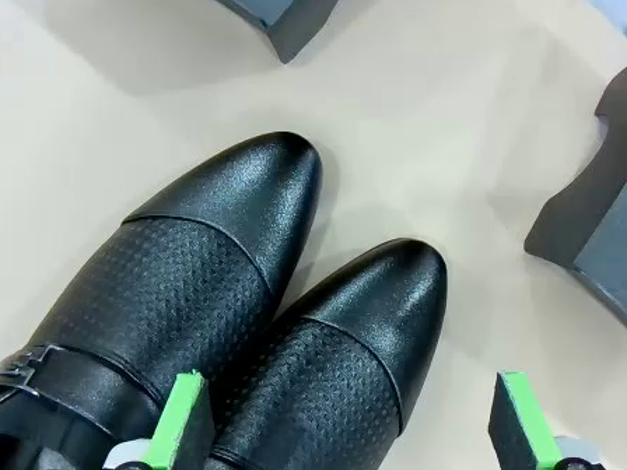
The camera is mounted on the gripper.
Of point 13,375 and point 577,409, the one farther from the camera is point 577,409.
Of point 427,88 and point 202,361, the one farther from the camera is point 427,88.
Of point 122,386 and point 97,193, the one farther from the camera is point 97,193.
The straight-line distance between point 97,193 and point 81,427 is 0.140m.
